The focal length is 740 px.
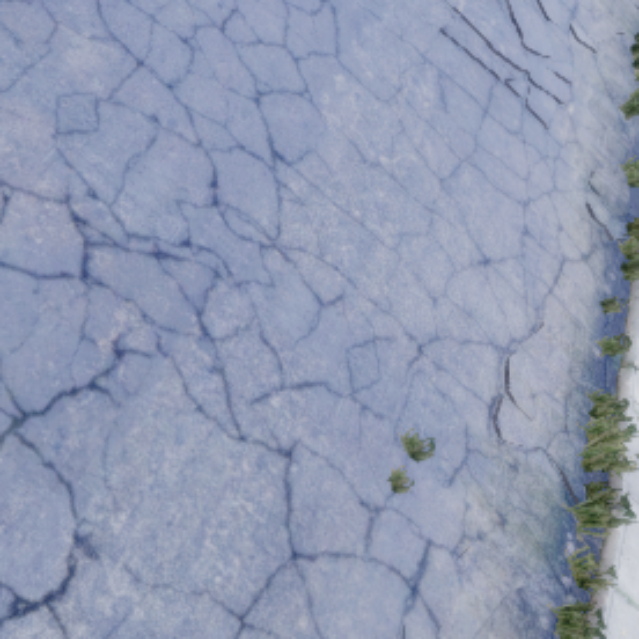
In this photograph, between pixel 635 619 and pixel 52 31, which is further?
pixel 635 619

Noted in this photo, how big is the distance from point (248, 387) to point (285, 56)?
3.41 m

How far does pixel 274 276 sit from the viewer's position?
19.9ft

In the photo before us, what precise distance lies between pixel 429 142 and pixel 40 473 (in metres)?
5.48

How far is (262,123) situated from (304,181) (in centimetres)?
64

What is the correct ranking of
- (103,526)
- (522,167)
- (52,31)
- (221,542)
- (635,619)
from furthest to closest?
(522,167)
(635,619)
(52,31)
(221,542)
(103,526)

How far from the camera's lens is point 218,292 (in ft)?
18.5

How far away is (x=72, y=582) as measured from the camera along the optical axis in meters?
4.28

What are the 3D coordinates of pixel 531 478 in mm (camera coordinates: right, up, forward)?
(1772, -1366, 7315)

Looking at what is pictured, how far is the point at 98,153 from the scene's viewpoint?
5.30 metres

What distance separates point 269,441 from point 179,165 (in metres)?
2.25

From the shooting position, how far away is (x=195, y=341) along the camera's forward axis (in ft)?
17.6

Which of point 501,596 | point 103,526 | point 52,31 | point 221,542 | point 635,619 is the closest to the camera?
point 103,526

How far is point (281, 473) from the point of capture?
5.52 metres

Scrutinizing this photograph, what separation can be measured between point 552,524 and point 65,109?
5479 millimetres

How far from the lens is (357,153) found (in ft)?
23.9

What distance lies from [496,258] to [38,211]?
4.95 m

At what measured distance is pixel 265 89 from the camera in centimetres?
674

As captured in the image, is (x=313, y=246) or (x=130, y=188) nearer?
(x=130, y=188)

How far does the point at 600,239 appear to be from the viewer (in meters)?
9.63

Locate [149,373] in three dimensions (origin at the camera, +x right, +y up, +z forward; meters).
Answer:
(-1.19, -0.37, 5.03)

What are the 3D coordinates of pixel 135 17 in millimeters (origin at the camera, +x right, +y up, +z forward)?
(-1571, 2597, 5977)

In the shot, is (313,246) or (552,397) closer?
(313,246)
